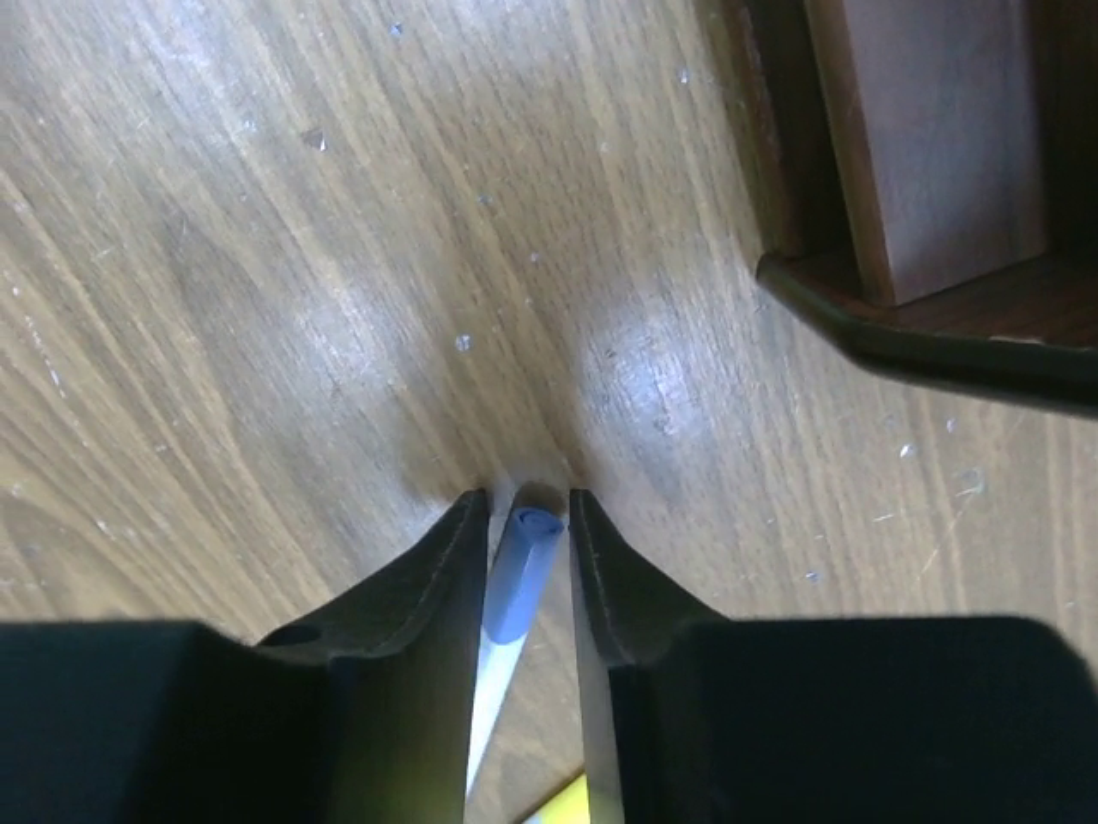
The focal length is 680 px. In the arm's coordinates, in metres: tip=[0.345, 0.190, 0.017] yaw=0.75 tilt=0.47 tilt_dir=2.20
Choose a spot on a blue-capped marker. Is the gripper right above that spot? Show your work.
Blue-capped marker: pixel (532, 531)
Going straight down, the gripper lands at: (526, 503)
Offset right in the image ≈ 0.002 m
Offset up in the image ≈ -0.006 m
Image right, in the arm's axes = (cos(yaw), sin(yaw)) = (cos(0.75), sin(0.75)) = (0.732, 0.682)
Image up, in the arm's axes = (-sin(yaw), cos(yaw)) = (-0.682, 0.732)
Move = offset right × image right + offset up × image up = 0.002 × (0.732, 0.682) + (-0.006) × (-0.682, 0.732) = (0.006, -0.003) m
Target = tip + move = (0.345, 0.190) + (0.006, -0.003) = (0.351, 0.187) m
Distance to move = √(0.006² + (-0.003)²) = 0.007 m
Lined up (within 0.02 m)? 0.007 < 0.02, so yes
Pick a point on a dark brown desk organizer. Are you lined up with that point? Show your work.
Dark brown desk organizer: pixel (923, 129)
Going straight down, the gripper lands at: (526, 503)
Offset right in the image ≈ 0.050 m
Offset up in the image ≈ 0.076 m
Image right, in the arm's axes = (cos(yaw), sin(yaw)) = (cos(0.75), sin(0.75)) = (0.732, 0.682)
Image up, in the arm's axes = (-sin(yaw), cos(yaw)) = (-0.682, 0.732)
Move = offset right × image right + offset up × image up = 0.050 × (0.732, 0.682) + 0.076 × (-0.682, 0.732) = (-0.015, 0.090) m
Target = tip + move = (0.345, 0.190) + (-0.015, 0.090) = (0.330, 0.280) m
Distance to move = √((-0.015)² + 0.090²) = 0.091 m
Lined up (within 0.02 m)? 0.091 ≥ 0.02, so no
